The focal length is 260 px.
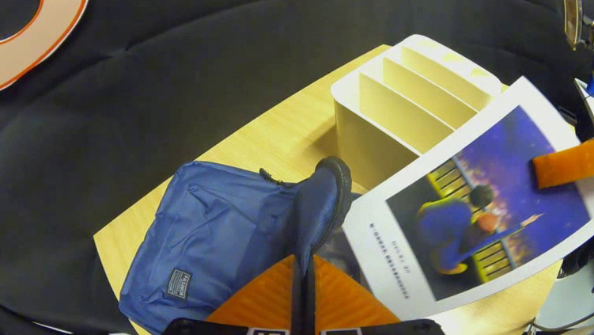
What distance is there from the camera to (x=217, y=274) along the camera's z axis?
0.927 ft

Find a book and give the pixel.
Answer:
(474, 203)

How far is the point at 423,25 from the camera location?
0.794m

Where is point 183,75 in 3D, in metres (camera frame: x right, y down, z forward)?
(-0.183, -0.167, 0.355)

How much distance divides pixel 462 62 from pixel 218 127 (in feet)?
1.696

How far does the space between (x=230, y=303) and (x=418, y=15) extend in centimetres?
110.2

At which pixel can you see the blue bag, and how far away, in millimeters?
(217, 239), 316 millimeters

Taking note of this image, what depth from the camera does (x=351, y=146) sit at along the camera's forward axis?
1.332 ft

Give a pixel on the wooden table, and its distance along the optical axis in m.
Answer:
(274,137), 0.544 m

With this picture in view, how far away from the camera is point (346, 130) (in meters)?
0.386

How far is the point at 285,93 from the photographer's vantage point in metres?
0.567

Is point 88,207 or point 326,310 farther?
point 88,207

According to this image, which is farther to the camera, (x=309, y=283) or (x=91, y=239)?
(x=91, y=239)

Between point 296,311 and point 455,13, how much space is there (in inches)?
46.60

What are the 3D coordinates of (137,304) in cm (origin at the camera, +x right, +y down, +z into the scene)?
(-21.0, 21.0, 23.9)

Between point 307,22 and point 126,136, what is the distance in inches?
17.03

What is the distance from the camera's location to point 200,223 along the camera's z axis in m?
0.325

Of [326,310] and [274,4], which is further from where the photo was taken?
[274,4]

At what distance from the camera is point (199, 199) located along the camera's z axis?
0.343 m

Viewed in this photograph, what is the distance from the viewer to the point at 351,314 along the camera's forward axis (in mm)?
83
